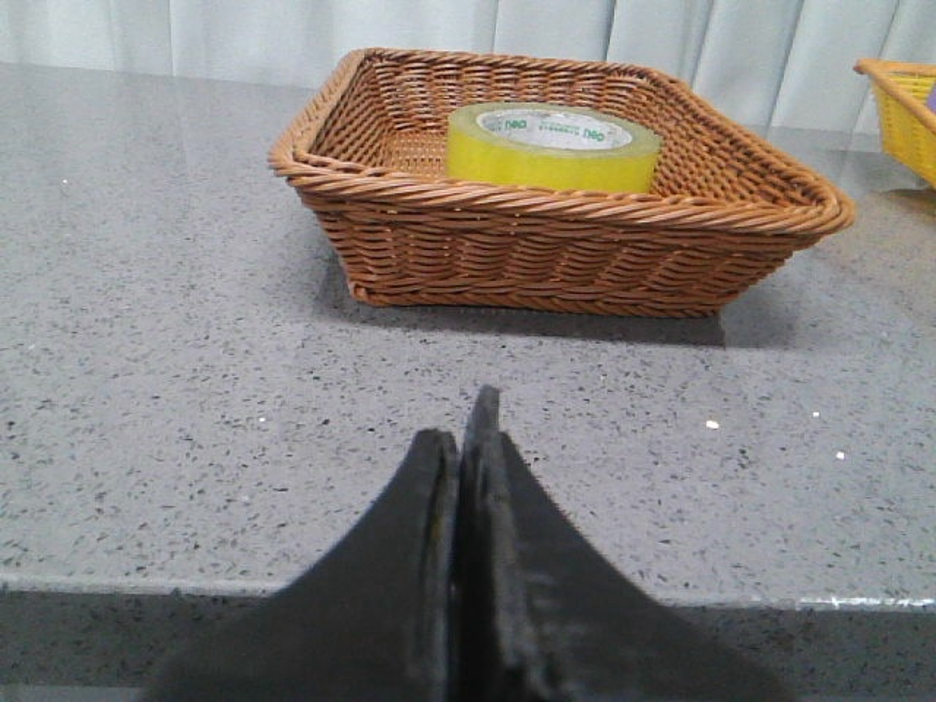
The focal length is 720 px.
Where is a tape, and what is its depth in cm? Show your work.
Pixel: (521, 149)
Endpoints: (447, 136), (657, 156)
Size in the image = √((657 - 447)² + (156 - 136)²) = 211 px
True size ≈ 10.4 cm
Depth = focal length · true size / size in the image = 720 · 10.4 / 211 = 35.5 cm
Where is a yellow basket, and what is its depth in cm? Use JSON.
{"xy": [904, 138], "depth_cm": 56.0}
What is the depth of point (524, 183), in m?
0.333
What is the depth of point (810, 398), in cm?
28.3
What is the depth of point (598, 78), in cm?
56.6
